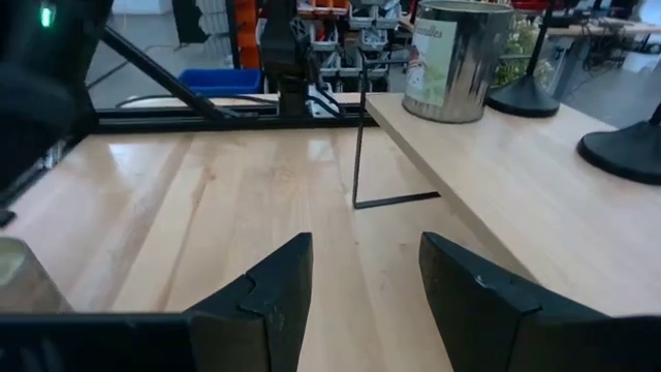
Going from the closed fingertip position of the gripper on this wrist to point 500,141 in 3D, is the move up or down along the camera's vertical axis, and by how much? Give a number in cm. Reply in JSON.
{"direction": "up", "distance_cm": 5.6}

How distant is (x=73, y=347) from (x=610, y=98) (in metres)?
4.072

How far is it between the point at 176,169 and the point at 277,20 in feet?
0.905

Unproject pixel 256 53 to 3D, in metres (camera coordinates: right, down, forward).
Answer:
(-0.562, -1.001, 2.476)

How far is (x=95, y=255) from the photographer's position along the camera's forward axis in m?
0.351

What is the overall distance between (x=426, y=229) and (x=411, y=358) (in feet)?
0.530

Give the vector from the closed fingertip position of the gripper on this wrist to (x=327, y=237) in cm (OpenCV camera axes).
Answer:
(-1.5, 3.8, 27.5)

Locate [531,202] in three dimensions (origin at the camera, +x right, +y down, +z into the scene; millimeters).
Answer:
(122, 9, 203)

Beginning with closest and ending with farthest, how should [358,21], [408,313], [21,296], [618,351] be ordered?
[618,351]
[21,296]
[408,313]
[358,21]

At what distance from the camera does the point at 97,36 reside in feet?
0.763

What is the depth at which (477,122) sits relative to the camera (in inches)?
11.77

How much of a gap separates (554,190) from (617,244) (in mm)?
49

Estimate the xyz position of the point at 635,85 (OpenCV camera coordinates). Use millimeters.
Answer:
(3132, -1058, 3415)

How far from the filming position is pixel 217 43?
98.25 inches

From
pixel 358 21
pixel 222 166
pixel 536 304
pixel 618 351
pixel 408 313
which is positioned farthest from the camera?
pixel 358 21

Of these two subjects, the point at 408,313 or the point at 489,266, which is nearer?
the point at 489,266

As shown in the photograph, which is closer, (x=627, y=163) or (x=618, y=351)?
(x=618, y=351)

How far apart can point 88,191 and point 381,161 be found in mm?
414

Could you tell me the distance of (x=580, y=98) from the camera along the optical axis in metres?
3.040

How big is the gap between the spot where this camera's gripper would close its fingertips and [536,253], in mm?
112

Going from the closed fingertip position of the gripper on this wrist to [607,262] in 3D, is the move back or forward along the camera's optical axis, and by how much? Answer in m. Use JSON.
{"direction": "forward", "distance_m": 0.055}

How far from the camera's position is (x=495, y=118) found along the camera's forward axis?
1.007 feet

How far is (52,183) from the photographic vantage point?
454 mm

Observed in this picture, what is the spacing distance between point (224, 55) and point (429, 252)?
279.3cm

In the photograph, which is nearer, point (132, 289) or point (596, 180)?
point (596, 180)

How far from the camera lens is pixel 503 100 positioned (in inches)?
12.56

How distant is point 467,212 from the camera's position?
0.659 feet
